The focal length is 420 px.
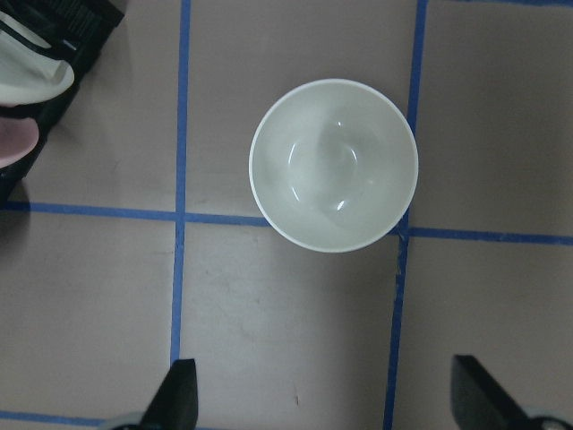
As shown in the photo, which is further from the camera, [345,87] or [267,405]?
[267,405]

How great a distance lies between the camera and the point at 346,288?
449 mm

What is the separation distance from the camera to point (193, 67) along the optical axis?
42.8 centimetres

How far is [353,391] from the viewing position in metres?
0.46

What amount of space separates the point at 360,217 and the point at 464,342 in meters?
0.18

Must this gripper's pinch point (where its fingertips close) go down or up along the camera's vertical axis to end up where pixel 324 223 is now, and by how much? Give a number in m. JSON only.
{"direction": "up", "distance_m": 0.050}

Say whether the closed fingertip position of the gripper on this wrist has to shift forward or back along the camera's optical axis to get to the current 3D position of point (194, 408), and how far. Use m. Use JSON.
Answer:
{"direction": "back", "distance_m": 0.018}

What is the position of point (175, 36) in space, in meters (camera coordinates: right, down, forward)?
(-0.116, -0.185, 0.425)

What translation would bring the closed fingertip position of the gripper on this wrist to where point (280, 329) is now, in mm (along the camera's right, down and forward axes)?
(-21, 66, 294)

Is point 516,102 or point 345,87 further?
point 516,102

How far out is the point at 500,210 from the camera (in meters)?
0.44

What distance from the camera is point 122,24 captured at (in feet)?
1.39

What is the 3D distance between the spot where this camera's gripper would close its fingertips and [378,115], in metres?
0.28

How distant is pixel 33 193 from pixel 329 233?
1.048 feet

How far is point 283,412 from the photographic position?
46.4cm

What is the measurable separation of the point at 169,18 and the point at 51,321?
0.35 meters

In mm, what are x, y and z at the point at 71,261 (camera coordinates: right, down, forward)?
(-237, 48, 452)

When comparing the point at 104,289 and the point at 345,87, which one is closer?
the point at 345,87

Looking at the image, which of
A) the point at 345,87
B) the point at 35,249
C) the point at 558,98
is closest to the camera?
the point at 345,87

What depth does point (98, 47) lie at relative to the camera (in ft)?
1.38

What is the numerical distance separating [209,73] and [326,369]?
34.1 centimetres

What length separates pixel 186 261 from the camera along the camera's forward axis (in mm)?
449

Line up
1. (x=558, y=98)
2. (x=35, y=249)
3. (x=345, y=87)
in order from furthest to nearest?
(x=35, y=249), (x=558, y=98), (x=345, y=87)

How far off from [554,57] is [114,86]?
453 millimetres

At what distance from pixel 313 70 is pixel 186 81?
0.13 metres

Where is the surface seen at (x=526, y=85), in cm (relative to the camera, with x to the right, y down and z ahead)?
(24.3, -13.4, 42.3)

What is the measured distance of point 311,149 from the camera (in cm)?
43.6
